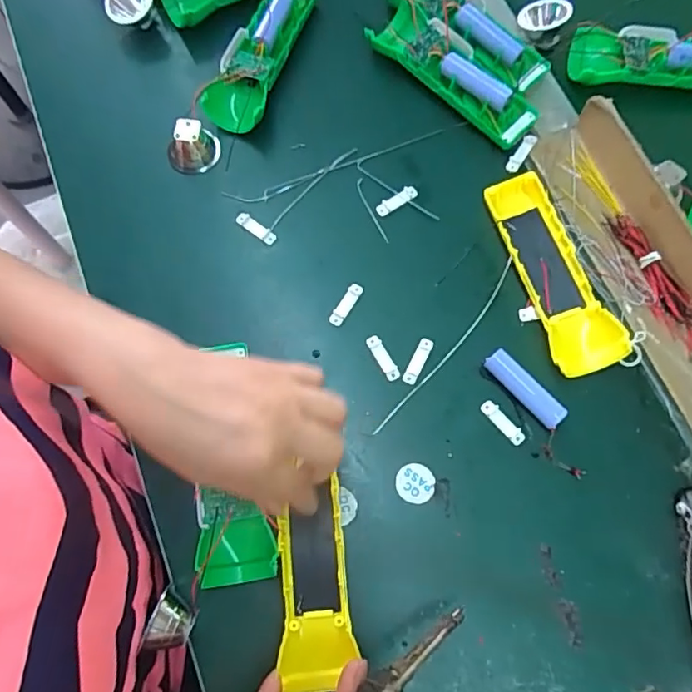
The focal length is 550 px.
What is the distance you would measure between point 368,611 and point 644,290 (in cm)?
31.3

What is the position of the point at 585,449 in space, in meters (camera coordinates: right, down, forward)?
(0.173, 0.075, 0.399)

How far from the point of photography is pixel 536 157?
48.0 cm

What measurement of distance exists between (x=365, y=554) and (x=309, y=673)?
0.081 metres

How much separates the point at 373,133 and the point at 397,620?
1.298 ft

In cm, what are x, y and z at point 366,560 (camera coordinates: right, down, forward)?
(1.4, 14.7, 37.4)

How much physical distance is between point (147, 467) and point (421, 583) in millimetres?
212

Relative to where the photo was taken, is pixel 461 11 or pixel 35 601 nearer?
pixel 35 601

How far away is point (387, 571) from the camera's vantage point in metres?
0.370

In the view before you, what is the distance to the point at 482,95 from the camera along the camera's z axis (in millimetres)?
469

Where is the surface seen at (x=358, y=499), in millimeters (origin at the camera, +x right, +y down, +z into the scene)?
(9, 109, 389)

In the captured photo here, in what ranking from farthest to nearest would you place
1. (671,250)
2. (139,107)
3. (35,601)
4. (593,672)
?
1. (139,107)
2. (671,250)
3. (593,672)
4. (35,601)

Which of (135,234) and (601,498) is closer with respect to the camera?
(601,498)

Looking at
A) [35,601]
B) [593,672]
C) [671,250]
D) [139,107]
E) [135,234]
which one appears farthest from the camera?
[139,107]

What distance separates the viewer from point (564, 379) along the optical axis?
413 mm

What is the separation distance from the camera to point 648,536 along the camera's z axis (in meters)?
0.380

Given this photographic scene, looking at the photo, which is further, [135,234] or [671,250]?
[135,234]

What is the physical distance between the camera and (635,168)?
1.450 feet

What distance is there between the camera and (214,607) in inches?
14.18

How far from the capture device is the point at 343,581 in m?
0.352

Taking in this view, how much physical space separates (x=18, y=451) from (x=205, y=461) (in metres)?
0.086

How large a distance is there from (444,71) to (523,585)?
0.412 metres

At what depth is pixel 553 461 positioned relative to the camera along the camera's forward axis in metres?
0.396
